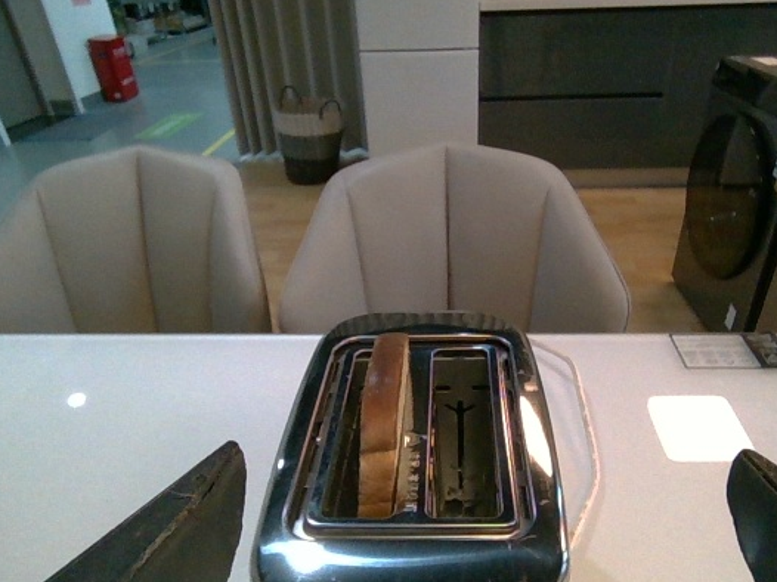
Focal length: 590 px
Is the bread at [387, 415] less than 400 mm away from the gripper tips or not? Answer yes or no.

yes

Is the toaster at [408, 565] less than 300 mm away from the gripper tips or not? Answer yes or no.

yes

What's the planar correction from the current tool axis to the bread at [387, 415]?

left by 34 mm, down by 118 mm

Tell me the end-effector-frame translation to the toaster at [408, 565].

left by 21 mm, down by 153 mm, forward by 102 mm

